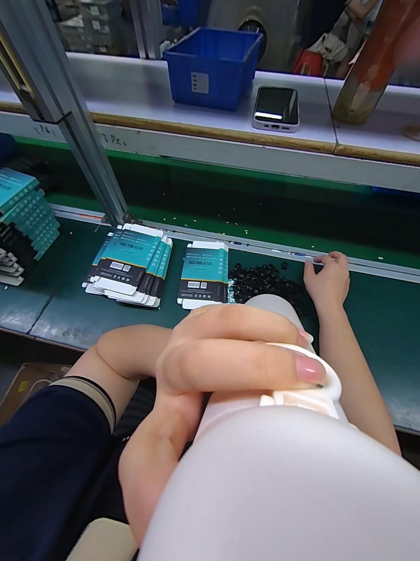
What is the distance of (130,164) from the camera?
0.65 m

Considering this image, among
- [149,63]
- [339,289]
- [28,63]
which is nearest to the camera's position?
[28,63]

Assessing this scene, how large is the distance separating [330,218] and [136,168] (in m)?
0.68

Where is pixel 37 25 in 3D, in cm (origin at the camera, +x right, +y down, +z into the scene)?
(-21.1, -31.1, 25.0)

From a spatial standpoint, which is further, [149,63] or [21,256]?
[149,63]

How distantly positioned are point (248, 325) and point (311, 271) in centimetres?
38.7

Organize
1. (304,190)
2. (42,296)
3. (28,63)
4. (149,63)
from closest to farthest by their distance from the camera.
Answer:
(28,63)
(42,296)
(149,63)
(304,190)

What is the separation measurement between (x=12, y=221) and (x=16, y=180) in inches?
3.26

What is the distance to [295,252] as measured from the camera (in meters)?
0.51

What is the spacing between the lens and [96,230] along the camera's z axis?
0.52 m

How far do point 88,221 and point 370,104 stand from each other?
0.62 meters

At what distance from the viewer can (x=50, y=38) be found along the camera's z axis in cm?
26.7

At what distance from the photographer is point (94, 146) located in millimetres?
375

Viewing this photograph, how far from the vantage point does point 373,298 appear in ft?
1.44

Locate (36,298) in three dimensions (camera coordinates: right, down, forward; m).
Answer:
(-0.366, 0.038, 0.431)

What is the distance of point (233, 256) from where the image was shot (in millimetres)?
493

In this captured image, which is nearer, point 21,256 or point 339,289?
point 339,289

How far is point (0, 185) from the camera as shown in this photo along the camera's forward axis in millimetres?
376

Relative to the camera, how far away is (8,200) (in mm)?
359

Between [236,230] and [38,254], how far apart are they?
47.5 centimetres

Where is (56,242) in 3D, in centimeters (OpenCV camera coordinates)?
(-37.6, -9.4, 50.4)

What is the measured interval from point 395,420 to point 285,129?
1.657 feet
